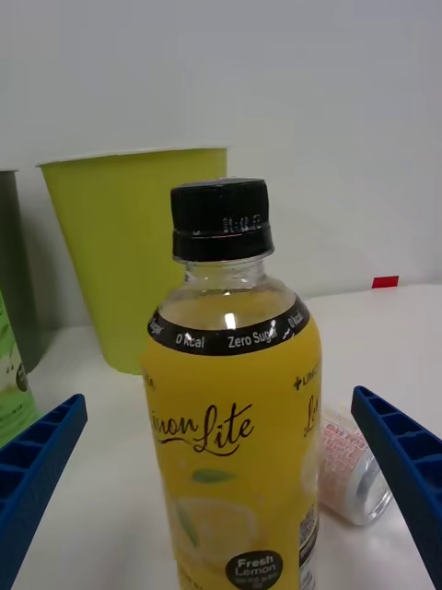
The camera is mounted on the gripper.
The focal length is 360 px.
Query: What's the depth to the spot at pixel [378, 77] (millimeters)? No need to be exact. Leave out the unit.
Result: 467
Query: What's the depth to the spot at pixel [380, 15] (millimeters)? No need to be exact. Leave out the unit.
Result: 439
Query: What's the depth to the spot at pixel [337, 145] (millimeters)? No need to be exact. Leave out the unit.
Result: 495
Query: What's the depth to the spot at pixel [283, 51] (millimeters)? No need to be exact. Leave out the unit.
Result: 442
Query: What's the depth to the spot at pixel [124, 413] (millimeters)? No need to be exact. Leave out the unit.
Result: 342
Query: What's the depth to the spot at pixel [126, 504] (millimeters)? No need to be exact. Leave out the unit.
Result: 247
